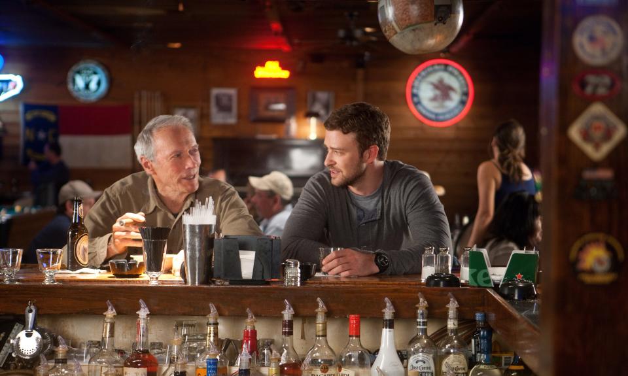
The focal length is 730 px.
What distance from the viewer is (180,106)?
10156 millimetres

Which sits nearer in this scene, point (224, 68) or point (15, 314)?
point (15, 314)

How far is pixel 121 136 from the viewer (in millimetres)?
10242

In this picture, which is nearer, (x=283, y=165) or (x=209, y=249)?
(x=209, y=249)

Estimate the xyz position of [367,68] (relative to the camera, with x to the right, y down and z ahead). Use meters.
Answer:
(0.74, -1.66, 10.11)

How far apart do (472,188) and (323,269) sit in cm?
764

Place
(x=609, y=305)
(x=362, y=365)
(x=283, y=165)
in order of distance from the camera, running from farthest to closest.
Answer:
1. (x=283, y=165)
2. (x=362, y=365)
3. (x=609, y=305)

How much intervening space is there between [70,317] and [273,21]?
624 cm

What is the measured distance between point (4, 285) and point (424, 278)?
4.49 ft

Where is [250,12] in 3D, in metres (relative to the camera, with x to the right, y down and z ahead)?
(-0.73, -2.02, 8.38)

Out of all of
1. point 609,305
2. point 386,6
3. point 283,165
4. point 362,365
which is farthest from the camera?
point 283,165

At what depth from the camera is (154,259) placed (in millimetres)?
2361

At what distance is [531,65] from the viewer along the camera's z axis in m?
10.0

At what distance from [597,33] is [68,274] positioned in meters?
2.00

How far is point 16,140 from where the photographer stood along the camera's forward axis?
10344 mm

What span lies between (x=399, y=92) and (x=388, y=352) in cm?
824

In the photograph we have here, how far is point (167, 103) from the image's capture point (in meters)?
10.2

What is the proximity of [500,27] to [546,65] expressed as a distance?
846cm

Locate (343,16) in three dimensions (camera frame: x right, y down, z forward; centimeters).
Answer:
(34, -202, 852)

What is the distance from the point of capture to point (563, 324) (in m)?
1.27

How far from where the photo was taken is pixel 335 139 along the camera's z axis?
134 inches

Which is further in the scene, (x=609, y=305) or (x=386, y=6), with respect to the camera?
(x=386, y=6)

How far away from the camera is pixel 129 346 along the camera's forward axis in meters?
2.37
